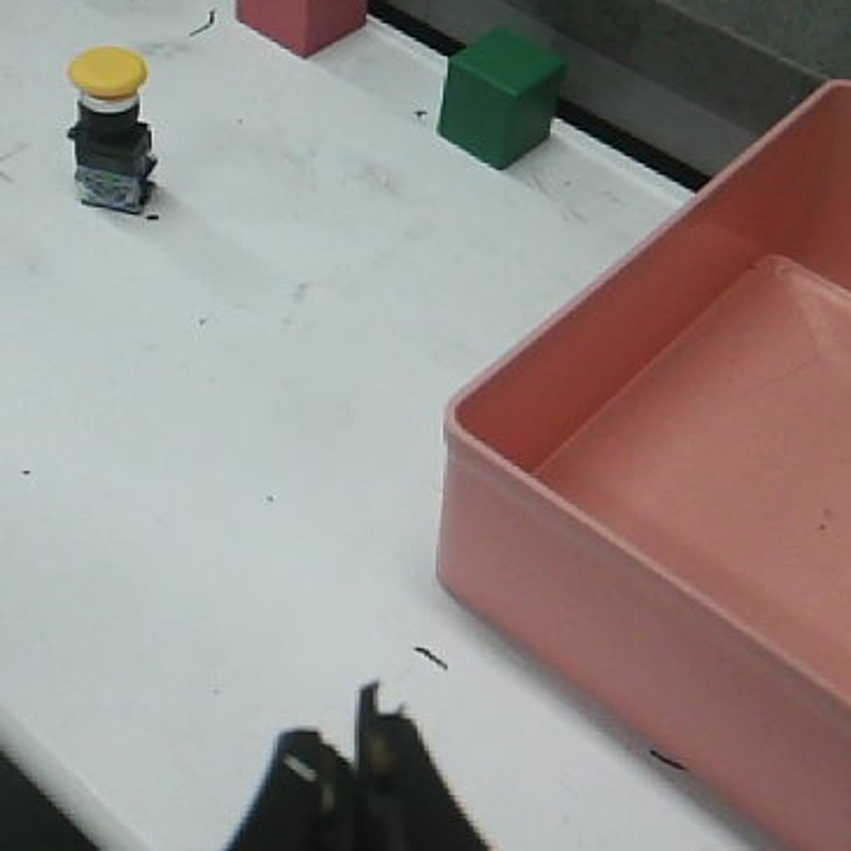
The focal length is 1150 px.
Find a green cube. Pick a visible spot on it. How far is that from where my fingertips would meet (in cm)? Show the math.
Where the fingertips would meet: at (358, 814), depth ≈ 11.7 cm
Green cube: at (504, 82), depth ≈ 62.5 cm
Ahead = object depth - fingertip depth = 62.5 - 11.7 = 50.8 cm
Right of the fingertips ≈ 9.2 cm
Down from the fingertips ≈ -25.8 cm
Total distance = √(ahead² + right² + down²) = √(50.8² + 9.2² + (-25.8)²) = 57.7 cm
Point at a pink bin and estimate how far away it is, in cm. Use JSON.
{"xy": [763, 493], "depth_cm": 52.2}
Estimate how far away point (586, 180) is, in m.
0.657
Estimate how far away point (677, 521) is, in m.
0.508
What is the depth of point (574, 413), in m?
0.520
